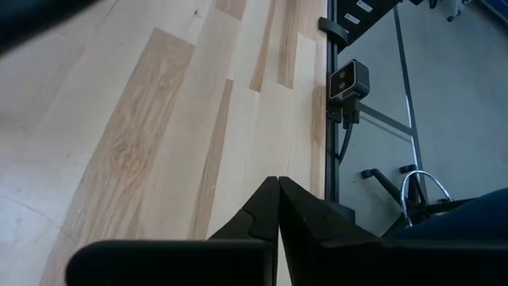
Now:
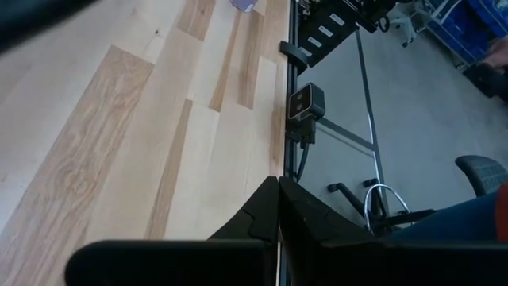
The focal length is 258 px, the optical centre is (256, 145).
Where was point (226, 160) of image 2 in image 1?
[268, 141]
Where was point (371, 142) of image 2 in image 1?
[409, 127]
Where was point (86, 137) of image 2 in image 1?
[136, 118]
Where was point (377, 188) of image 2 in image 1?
[415, 175]
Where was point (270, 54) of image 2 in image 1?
[308, 31]
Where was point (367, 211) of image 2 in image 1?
[404, 198]
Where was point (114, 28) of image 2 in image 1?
[156, 11]
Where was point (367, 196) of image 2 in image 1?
[404, 183]
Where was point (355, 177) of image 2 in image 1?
[391, 163]
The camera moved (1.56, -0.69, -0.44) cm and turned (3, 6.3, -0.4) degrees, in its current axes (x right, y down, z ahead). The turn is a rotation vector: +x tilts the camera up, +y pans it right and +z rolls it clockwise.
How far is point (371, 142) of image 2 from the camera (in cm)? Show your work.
Match in image 1: (409, 127)
Lens distortion: small
Without the rotation = (409, 127) rotated by (-3, -6.3, 0.4) degrees = (373, 142)
Shift in x = 373 - 371 = 2 px, too small to triangulate
Estimated depth ≈ 197.3 cm
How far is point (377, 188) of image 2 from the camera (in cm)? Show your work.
Match in image 1: (415, 175)
Lens distortion: small
Without the rotation = (415, 175) rotated by (-3, -6.3, 0.4) degrees = (379, 188)
Shift in x = 379 - 377 = 2 px, too small to triangulate
Estimated depth ≈ 162.7 cm
